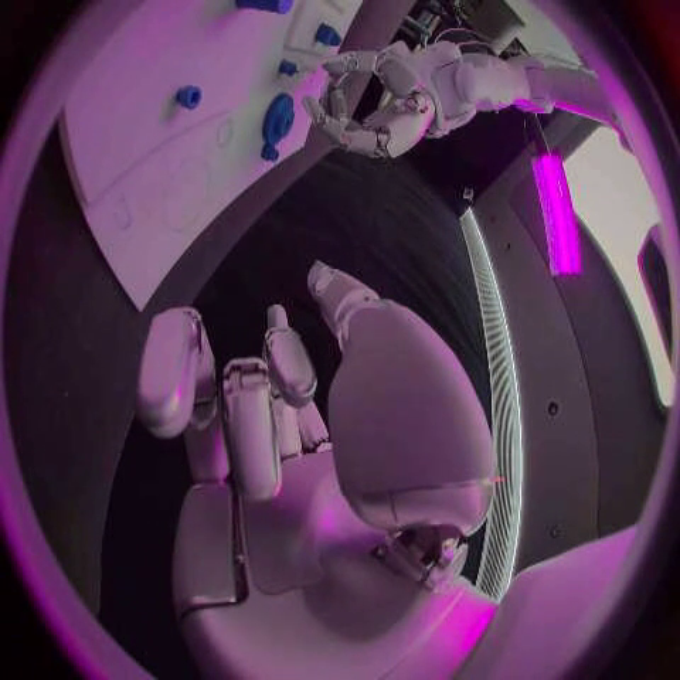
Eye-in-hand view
What's the distance to the spot at (490, 356) from the camera position in centimeters? I'd estimate 114.9 cm.
What's the distance to the spot at (500, 388) from the camera position in centimeters? I'd estimate 99.8 cm.
What's the distance to the spot at (488, 301) from the camera position in centimeters? I'd estimate 132.0 cm.
If you stretched a string from the spot at (488, 301) straight to the spot at (490, 356), how long would it be in centimeters? Estimated: 42.9 cm.
